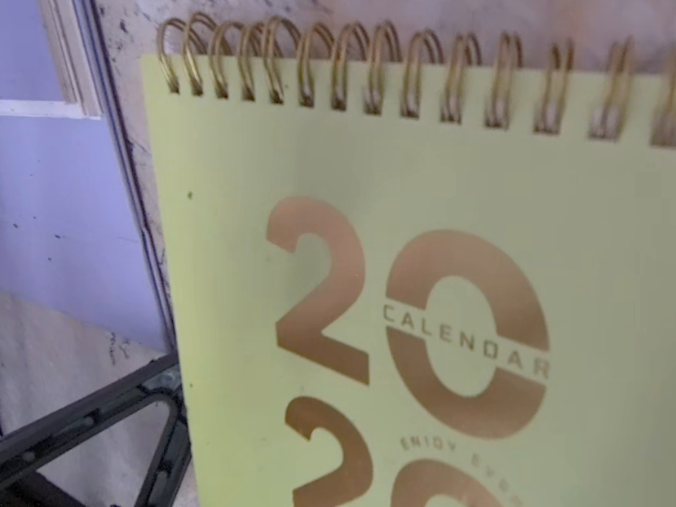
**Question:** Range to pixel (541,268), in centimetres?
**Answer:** About 7.8 cm from the camera.

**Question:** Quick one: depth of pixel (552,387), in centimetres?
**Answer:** The depth is 8.1 cm.

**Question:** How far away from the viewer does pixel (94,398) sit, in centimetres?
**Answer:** Maybe 18.0 cm.

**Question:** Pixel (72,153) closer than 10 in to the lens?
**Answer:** Yes

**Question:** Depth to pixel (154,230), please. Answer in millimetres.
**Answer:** About 190 mm.

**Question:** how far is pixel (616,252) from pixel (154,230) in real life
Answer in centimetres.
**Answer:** Just about 15.2 cm.

